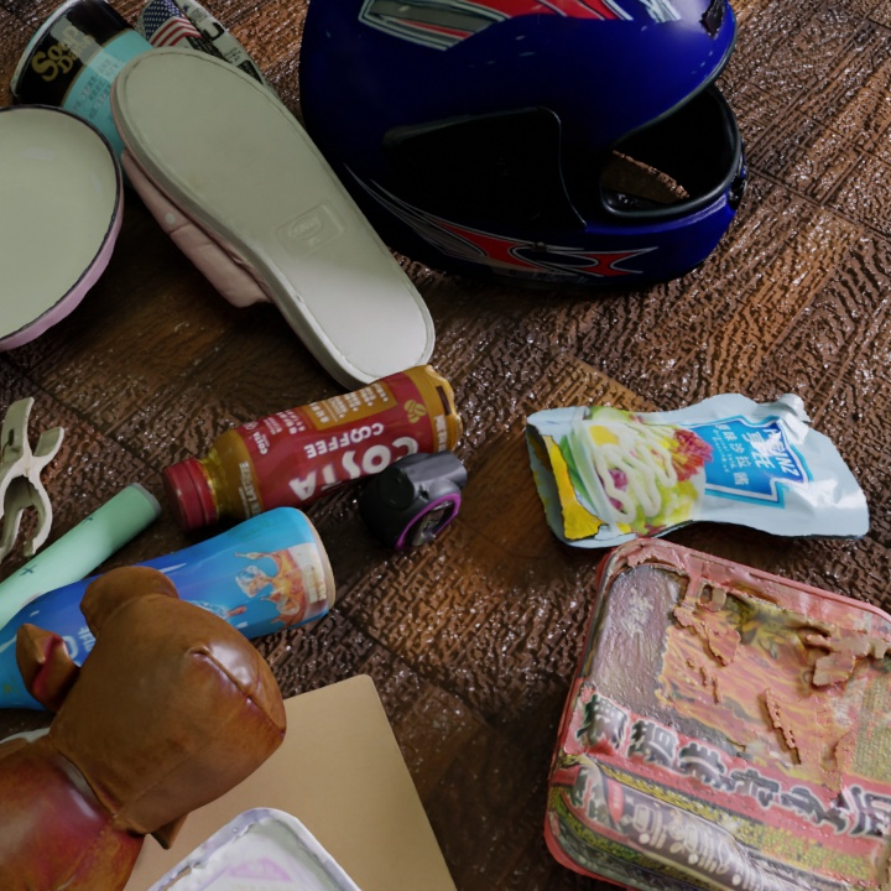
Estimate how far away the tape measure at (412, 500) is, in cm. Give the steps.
Edges: (358, 500), (461, 500)
Physical span: about 5.9 cm
Apparent span = 461 - 358 = 103 px
Focal length: about 1140 px
Distance = focal length * physical span / apparent span = 1140 * 5.9 / 103 = 65.3 cm
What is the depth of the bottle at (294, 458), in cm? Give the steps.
Edges: (168, 501), (455, 405)
Physical span: about 17.8 cm
Apparent span = sqrt((455 - 168)^2 + (501 - 405)^2) = 303 px
Distance = focal length * physical span / apparent span = 1140 * 17.8 / 303 = 67.0 cm
